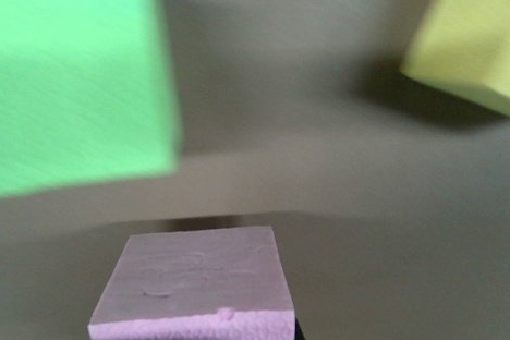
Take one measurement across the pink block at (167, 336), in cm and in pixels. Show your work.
Physical size ≈ 5.9 cm
Edges: (90, 336), (293, 336)
Apparent size = 293 - 90 = 203 px
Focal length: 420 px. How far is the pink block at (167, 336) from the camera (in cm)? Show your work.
Depth = focal length × physical size / apparent size = 420 × 5.9 / 203 = 12.2 cm
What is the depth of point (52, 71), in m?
0.12
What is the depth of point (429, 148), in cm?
20.0
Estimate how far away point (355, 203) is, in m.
0.21
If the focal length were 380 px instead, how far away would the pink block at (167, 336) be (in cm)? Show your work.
Depth = focal length × physical size / apparent size = 380 × 5.9 / 203 = 11.0 cm
